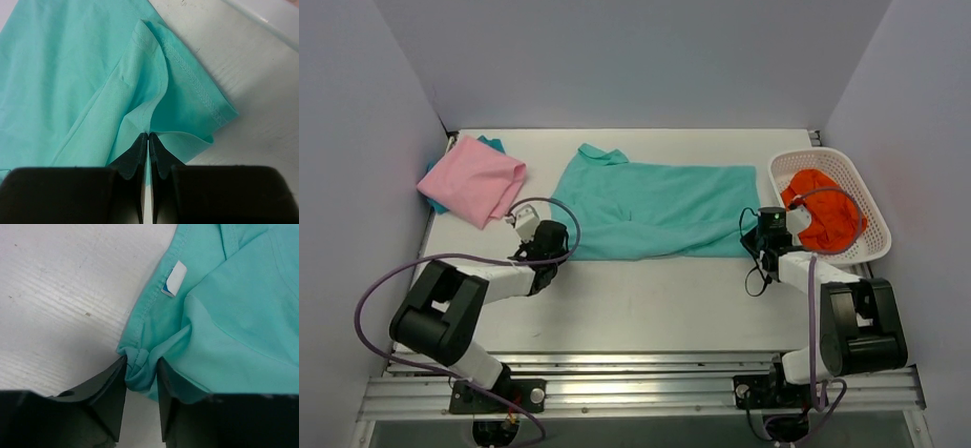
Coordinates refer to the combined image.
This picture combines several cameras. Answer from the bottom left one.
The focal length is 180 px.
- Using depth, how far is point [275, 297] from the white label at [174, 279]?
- 114mm
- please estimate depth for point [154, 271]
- 159mm
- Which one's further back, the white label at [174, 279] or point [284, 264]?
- Point [284, 264]
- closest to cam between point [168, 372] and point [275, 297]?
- Point [168, 372]
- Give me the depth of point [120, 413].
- 108mm
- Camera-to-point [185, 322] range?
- 158mm
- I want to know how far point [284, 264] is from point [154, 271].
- 142mm
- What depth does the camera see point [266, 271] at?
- 183mm
